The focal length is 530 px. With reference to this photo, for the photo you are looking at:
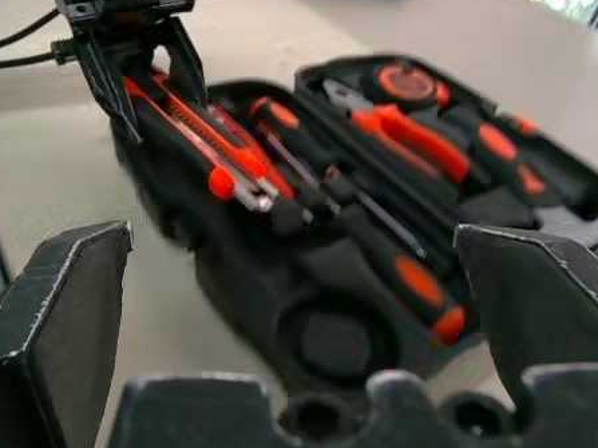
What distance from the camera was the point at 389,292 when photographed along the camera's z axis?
274 mm

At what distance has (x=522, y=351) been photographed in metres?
0.08

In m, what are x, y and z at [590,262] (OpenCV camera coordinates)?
(0.040, 0.005, 0.075)

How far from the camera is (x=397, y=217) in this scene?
324mm

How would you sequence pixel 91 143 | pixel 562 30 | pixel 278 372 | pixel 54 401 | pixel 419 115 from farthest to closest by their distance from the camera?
1. pixel 562 30
2. pixel 419 115
3. pixel 91 143
4. pixel 278 372
5. pixel 54 401

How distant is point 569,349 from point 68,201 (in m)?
0.29

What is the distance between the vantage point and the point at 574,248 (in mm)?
79

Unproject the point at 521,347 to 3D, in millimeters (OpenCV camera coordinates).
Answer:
(34, 19, 83)

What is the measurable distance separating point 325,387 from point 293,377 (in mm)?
14

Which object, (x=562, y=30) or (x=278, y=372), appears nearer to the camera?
(x=278, y=372)

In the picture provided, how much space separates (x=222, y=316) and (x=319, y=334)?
1.92 inches

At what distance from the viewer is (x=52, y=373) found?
6.1 centimetres

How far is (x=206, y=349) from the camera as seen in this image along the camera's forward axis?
250 mm

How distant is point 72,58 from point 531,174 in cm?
31.2

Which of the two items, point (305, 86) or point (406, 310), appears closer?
point (406, 310)

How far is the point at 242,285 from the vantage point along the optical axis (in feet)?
0.83

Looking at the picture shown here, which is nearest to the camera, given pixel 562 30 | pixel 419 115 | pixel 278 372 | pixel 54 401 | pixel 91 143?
pixel 54 401

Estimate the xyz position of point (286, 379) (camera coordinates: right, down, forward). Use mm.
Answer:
(-5, 68, 230)

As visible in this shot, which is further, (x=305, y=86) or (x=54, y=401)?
(x=305, y=86)

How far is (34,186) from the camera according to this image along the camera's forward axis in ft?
1.00

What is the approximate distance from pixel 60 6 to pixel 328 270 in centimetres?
22.9

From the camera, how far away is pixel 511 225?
0.33m

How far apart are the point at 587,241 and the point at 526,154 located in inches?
3.44
